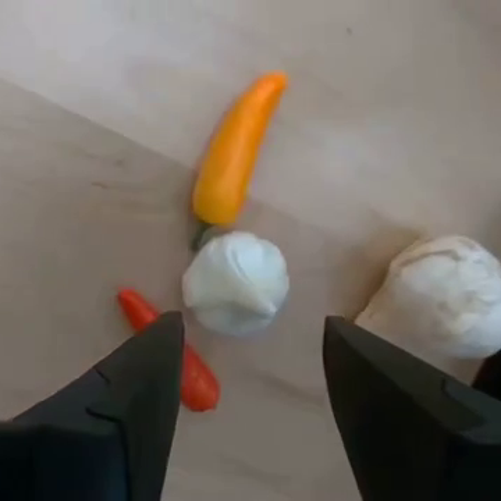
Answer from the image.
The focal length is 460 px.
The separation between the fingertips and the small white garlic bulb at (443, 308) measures 7.5 cm.
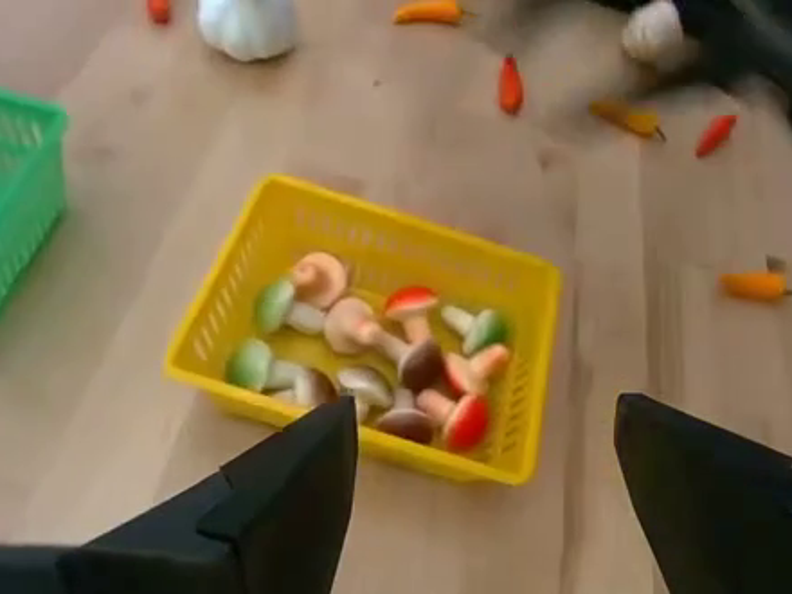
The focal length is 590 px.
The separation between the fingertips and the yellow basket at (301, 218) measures 20.7 cm.
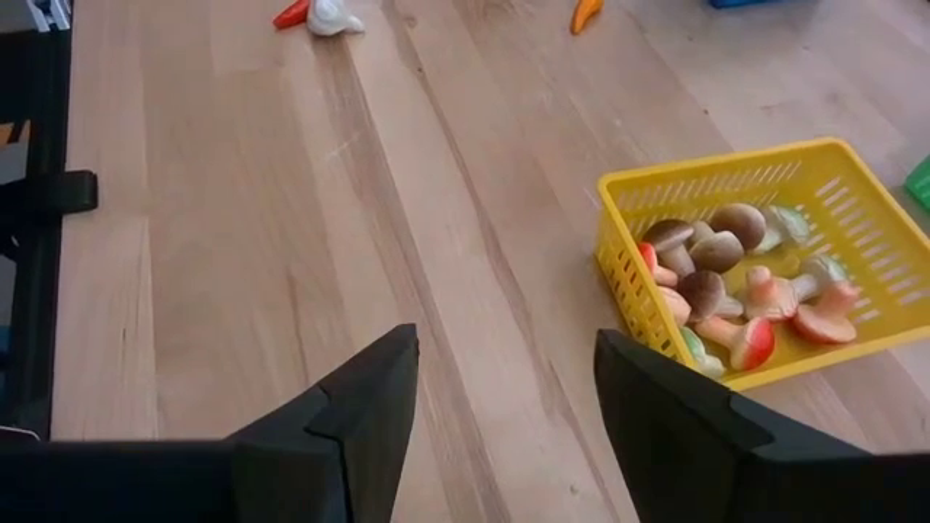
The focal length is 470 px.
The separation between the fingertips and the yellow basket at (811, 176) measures 25.6 cm.
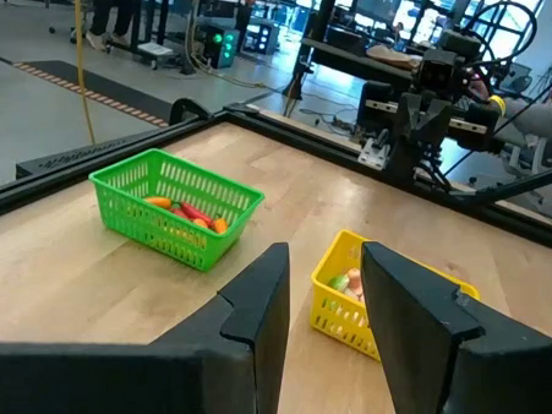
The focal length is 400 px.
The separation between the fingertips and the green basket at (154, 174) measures 40.6 cm.
